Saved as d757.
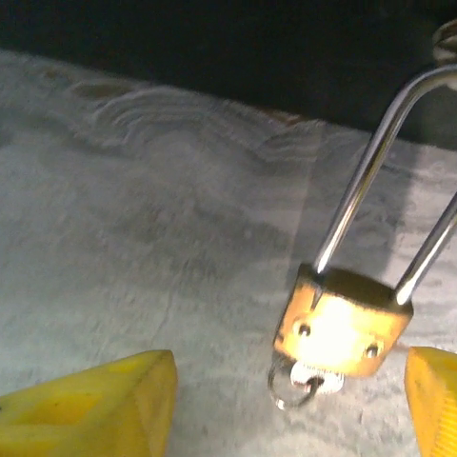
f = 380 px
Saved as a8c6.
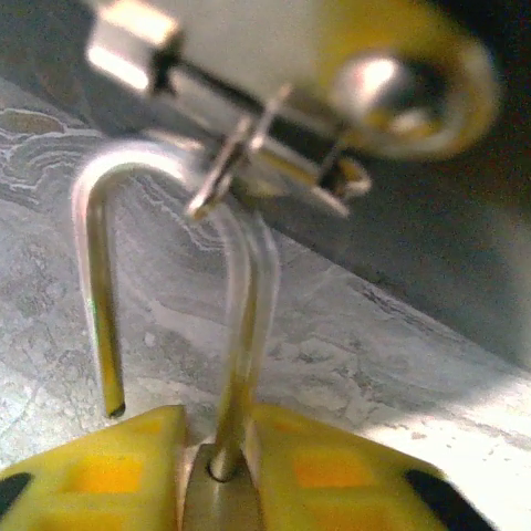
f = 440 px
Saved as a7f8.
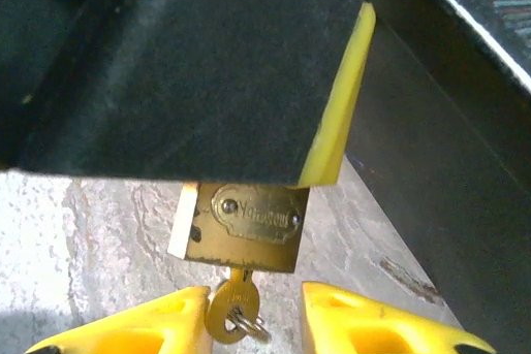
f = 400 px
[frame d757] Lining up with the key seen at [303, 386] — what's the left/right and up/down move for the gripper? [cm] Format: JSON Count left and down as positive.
{"left_cm": -0.4, "down_cm": 2.0}
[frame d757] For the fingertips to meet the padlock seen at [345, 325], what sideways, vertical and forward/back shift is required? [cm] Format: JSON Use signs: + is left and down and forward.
{"left_cm": -1.4, "down_cm": -1.1, "forward_cm": 0.3}
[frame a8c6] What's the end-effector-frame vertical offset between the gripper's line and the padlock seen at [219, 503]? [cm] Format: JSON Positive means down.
{"down_cm": 1.1}
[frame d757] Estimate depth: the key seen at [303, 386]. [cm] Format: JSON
{"answer_cm": 11.3}
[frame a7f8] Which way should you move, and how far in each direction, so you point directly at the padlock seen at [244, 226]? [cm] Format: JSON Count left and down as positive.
{"left_cm": 0.3, "down_cm": -2.3}
